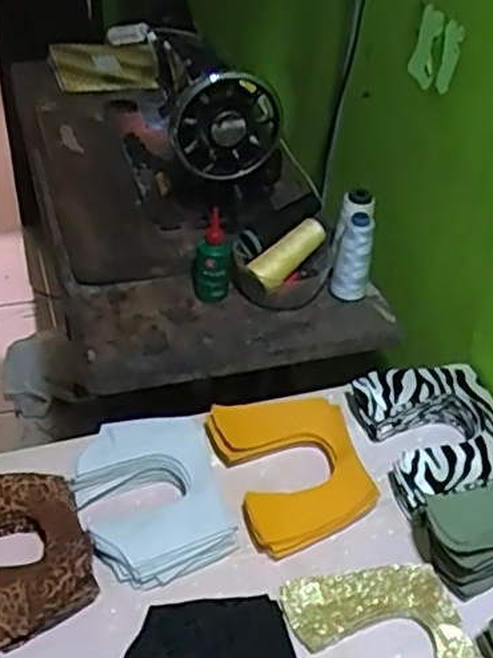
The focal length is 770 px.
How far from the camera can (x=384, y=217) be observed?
104.1 cm

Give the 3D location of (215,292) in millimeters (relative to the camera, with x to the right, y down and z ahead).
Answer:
(-39, -45, 966)

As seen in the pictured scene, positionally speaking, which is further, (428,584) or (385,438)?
(385,438)

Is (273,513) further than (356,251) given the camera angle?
No

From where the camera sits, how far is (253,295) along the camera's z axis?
3.122ft

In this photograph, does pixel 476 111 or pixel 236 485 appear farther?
pixel 476 111

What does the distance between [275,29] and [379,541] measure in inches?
38.02

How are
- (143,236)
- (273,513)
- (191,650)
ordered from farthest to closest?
1. (143,236)
2. (273,513)
3. (191,650)

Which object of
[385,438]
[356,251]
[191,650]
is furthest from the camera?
[356,251]

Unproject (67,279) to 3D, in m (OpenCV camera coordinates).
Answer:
(-0.225, -0.062, 0.980)

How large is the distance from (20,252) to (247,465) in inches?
64.84

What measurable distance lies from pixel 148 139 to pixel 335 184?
310 millimetres

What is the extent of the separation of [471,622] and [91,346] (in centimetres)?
50.5

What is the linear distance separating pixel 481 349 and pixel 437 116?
287 mm

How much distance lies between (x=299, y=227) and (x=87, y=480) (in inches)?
17.09

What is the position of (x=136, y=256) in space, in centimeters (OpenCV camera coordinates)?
(-14.4, -9.5, 102.1)

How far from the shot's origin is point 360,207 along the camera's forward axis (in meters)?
0.958

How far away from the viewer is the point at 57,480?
706 millimetres

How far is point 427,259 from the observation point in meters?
0.971

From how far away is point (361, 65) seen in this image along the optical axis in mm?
1065

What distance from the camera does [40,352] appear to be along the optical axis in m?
1.761

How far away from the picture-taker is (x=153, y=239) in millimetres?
1046

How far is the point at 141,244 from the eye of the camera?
3.416 ft
